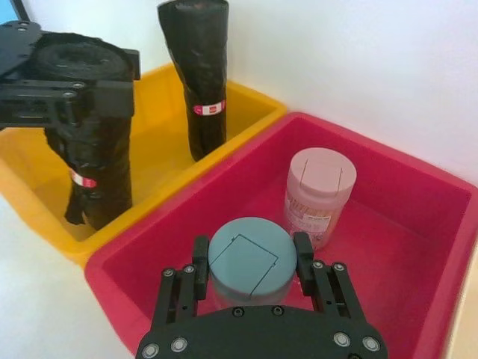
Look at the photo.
Is the pink-lidded jar's width bigger than 10 centimeters? Reply YES or NO.
Answer:
NO
how long the pink-lidded jar in real life
Answer:
7.0 centimeters
